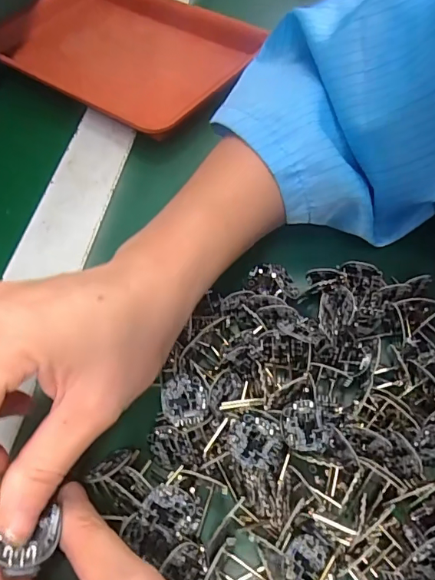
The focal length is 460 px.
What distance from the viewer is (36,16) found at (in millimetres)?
439

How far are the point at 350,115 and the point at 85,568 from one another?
240 mm

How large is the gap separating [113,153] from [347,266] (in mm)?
197

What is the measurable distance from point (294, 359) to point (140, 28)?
37.3 centimetres

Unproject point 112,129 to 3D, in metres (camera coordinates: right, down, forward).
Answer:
(-0.083, -0.127, 0.359)

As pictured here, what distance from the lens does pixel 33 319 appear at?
0.15m

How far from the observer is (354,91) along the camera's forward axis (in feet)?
0.80

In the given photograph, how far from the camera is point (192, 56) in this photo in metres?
0.41

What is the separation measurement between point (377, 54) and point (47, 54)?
315 mm

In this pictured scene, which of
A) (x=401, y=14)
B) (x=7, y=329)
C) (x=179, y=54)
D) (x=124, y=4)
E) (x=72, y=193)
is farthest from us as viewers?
(x=124, y=4)

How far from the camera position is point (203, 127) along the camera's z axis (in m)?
0.34

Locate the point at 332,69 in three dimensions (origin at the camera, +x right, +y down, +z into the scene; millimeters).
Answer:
(61, -118, 245)

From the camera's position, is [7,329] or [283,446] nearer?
[7,329]

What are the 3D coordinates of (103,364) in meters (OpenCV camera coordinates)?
(-0.042, 0.028, 0.169)

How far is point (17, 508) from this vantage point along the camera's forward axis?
0.16 meters

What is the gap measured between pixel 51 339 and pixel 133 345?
3.4 cm

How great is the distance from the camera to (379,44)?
0.23 metres

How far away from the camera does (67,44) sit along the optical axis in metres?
0.43

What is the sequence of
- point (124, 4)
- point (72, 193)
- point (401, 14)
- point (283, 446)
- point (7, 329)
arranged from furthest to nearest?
point (124, 4) → point (72, 193) → point (401, 14) → point (283, 446) → point (7, 329)

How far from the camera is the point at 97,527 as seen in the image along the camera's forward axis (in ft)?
0.56

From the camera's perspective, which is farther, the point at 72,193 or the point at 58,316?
the point at 72,193

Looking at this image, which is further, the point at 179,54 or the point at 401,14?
the point at 179,54
